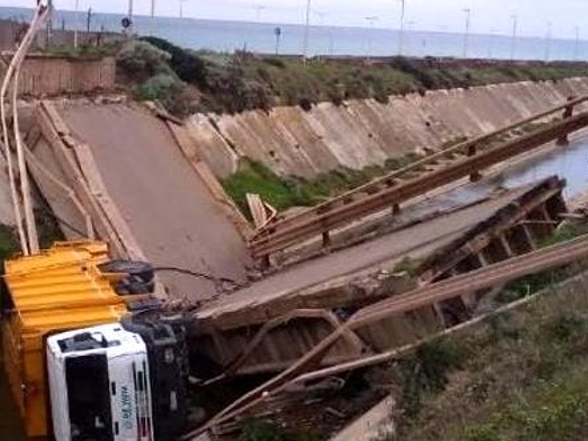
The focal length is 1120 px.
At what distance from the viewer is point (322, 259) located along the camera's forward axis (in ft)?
67.4

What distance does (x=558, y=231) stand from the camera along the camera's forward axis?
20.1 meters

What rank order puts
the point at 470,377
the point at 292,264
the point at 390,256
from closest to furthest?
the point at 470,377, the point at 390,256, the point at 292,264

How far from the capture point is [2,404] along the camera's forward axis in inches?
662

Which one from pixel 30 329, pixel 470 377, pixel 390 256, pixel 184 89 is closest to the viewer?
pixel 470 377

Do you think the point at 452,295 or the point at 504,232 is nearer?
the point at 452,295

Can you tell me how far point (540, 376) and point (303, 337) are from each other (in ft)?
21.7

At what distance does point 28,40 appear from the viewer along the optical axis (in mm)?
25960

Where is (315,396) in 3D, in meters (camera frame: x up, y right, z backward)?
(-2.44, 0.29, -15.56)

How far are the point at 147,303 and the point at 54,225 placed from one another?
6.99 meters

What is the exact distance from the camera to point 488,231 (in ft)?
59.9

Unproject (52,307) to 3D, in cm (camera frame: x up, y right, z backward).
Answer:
(-120, -334, -1543)

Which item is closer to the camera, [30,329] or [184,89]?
[30,329]

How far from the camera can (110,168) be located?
23758 mm

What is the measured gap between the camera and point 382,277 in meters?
15.8

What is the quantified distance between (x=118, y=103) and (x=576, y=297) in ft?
56.9

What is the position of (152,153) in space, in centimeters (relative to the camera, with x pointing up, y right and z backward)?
(153, -324, -2566)

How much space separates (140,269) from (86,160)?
6125 mm

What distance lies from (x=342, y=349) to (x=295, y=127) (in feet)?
79.7

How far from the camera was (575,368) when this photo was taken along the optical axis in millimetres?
9584

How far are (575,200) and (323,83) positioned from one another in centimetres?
1757

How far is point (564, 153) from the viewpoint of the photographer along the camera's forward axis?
2362 inches

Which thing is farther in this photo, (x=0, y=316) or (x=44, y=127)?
(x=44, y=127)
